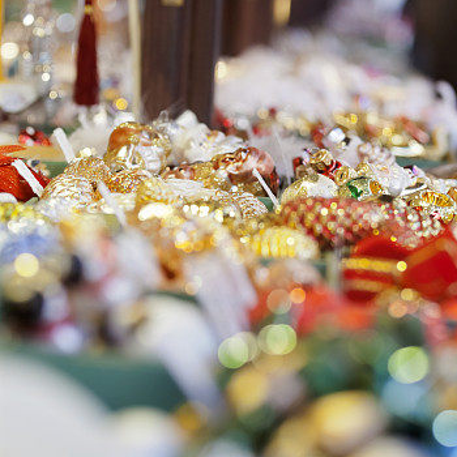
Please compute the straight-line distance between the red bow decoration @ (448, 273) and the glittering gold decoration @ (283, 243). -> 0.4 feet.
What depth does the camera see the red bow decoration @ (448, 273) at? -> 3.9 feet.
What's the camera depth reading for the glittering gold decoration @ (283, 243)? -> 4.1 feet.
